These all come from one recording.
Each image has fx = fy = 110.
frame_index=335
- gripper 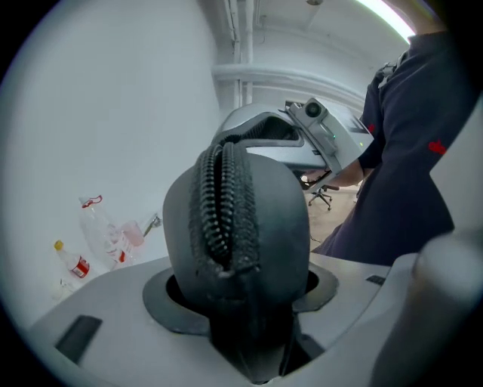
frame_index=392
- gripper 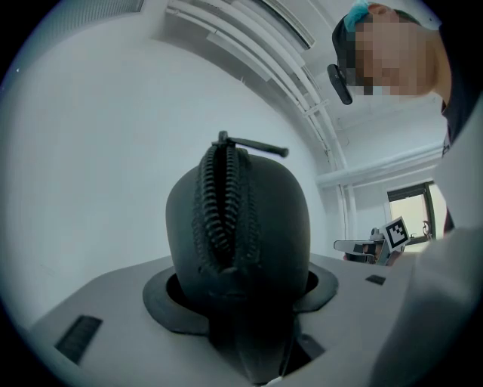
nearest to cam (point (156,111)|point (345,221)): point (156,111)
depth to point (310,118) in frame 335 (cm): 10.5
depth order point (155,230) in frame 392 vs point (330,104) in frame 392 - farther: point (330,104) in frame 392
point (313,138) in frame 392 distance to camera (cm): 203.7
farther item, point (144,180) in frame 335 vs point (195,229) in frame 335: point (144,180) in frame 335
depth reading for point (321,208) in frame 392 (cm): 166.6
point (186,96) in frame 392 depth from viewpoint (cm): 53.3
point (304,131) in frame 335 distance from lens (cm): 10.9
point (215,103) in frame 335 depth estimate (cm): 142.0
